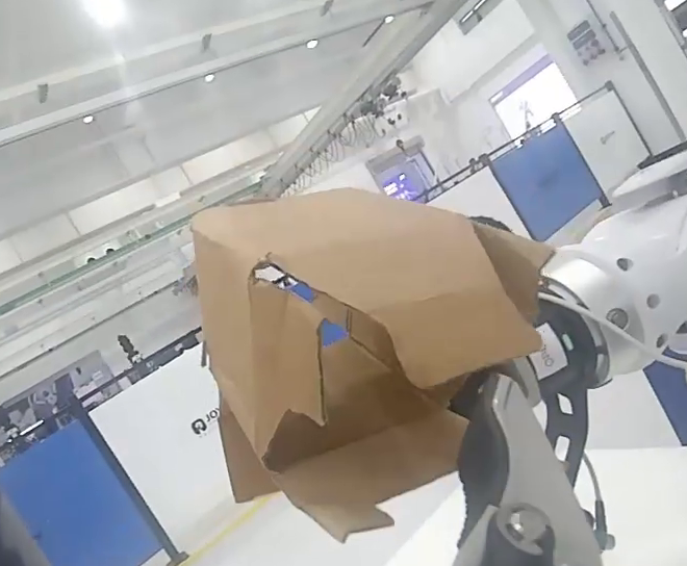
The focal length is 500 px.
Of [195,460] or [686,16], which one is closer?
[195,460]

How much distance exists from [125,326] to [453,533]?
18.593ft

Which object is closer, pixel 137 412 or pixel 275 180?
pixel 137 412

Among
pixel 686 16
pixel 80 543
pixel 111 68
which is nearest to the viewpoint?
pixel 80 543

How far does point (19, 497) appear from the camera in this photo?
2.441 meters

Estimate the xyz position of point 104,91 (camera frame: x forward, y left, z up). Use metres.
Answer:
(4.941, 2.391, 1.968)

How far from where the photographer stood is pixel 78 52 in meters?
4.505

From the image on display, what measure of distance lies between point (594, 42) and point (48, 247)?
20.876 feet

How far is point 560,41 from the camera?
5.939 m

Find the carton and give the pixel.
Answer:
(345, 317)

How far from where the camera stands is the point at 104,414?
2813mm

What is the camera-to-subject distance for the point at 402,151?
7.207 meters

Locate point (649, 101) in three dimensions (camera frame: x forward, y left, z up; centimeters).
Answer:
(579.2, -303.2, 179.7)

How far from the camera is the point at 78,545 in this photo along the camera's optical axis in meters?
2.554

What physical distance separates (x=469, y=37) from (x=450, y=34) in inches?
10.75

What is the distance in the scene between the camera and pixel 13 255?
5460 mm

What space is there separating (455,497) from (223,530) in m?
2.776

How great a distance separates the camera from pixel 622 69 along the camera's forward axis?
5.812m
